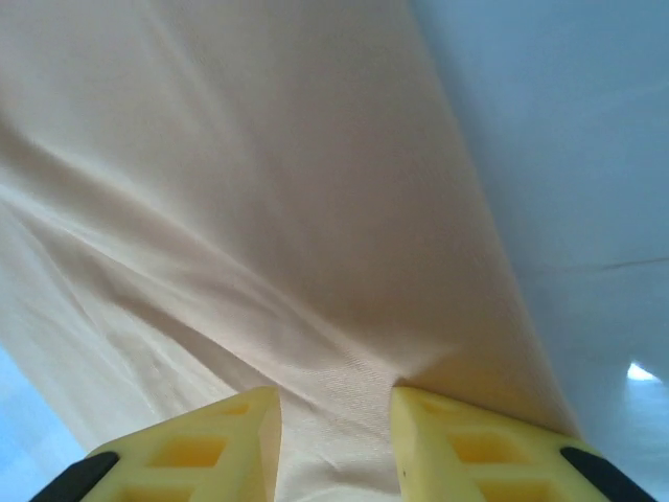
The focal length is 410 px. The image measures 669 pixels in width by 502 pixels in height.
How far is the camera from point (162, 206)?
0.331 feet

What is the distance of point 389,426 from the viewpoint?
9.8cm

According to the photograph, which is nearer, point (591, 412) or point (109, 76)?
point (591, 412)

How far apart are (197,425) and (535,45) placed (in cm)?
7.9

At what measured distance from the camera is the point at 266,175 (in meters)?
0.08

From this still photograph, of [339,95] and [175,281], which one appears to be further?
[175,281]

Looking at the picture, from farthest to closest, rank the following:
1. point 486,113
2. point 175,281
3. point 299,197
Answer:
point 175,281 → point 299,197 → point 486,113

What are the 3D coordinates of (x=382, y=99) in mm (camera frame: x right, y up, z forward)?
(8, 24, 66)

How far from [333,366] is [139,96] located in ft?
0.25

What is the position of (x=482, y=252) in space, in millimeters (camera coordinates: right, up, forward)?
(26, 0, 69)

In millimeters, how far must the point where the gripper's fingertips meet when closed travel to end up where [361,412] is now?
10

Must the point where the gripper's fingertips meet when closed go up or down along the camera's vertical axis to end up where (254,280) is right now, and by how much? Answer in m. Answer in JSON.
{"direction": "up", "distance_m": 0.028}

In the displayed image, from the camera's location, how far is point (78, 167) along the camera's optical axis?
0.11 m

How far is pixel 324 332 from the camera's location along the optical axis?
9.4 cm

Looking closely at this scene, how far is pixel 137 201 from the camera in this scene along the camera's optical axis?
0.10m

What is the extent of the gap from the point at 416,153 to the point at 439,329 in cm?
3.4

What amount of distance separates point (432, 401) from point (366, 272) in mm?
28

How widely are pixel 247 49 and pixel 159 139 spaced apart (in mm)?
33

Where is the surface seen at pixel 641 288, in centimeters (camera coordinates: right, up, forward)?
(4.6, -0.5, 6.0)

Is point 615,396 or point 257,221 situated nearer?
point 615,396

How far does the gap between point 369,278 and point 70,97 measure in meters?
0.09

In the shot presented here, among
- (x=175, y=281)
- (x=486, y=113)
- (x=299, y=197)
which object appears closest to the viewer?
(x=486, y=113)

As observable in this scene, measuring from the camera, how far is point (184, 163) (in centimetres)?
9.2

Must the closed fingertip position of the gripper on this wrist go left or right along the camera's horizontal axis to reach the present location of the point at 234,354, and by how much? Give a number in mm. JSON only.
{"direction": "left", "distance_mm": 27}

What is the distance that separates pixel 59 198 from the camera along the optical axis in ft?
0.36

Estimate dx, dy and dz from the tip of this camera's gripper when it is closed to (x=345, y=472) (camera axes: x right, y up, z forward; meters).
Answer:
(0.003, -0.026, 0.021)

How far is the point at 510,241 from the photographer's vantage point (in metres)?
0.07
